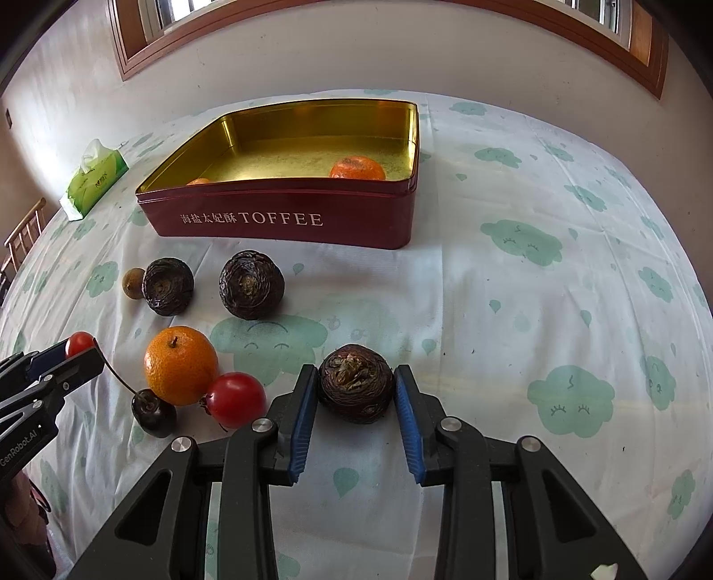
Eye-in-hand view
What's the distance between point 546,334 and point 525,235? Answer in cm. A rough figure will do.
About 9 cm.

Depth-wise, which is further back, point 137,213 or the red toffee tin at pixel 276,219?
Point 137,213 is more distant.

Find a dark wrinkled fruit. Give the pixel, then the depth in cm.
357,395, 11 cm

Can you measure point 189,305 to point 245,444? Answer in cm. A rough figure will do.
13 cm or so.

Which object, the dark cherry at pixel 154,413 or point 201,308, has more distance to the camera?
I'd go with point 201,308.

